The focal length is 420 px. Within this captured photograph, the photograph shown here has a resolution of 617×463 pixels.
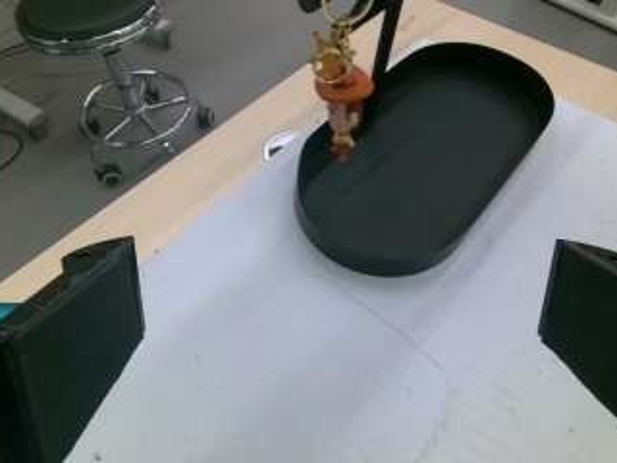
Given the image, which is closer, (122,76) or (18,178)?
(122,76)

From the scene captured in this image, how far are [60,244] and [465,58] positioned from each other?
447 mm

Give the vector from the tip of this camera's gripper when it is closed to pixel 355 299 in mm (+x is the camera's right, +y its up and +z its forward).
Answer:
(28, -44, 201)

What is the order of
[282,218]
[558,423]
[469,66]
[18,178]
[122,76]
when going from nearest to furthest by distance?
[558,423], [282,218], [469,66], [122,76], [18,178]

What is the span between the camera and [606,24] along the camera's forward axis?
167.6cm

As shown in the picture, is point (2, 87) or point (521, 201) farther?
point (2, 87)

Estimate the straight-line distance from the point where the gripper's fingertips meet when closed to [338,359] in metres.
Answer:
0.195

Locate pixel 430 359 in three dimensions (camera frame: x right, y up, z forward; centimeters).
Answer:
(8.5, -8.9, 29.2)

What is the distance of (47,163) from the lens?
3.994ft

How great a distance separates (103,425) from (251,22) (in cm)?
169.3

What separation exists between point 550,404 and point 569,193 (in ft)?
0.620

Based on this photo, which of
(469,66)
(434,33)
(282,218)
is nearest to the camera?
(282,218)

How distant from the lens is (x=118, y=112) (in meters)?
1.293

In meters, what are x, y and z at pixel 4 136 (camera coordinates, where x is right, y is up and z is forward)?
(-0.947, 0.298, 1.274)

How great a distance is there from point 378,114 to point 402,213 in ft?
0.399

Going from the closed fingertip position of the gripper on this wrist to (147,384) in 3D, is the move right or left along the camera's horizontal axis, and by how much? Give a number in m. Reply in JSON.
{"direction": "left", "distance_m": 0.116}

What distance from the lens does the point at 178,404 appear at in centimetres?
27.3

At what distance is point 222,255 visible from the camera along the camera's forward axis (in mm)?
334

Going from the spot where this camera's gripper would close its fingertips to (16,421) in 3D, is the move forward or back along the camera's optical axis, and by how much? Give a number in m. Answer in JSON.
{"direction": "back", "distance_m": 0.058}

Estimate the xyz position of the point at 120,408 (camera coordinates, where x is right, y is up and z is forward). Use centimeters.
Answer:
(-12.4, -11.6, 27.1)

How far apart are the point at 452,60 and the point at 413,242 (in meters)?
0.240

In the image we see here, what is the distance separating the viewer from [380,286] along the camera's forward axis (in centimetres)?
32.1

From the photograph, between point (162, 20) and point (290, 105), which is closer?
point (290, 105)

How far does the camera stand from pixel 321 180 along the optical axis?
37.4 cm

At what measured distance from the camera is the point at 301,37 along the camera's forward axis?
1.598 metres

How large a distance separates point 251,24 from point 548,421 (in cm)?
171.6

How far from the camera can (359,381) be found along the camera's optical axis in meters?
0.283
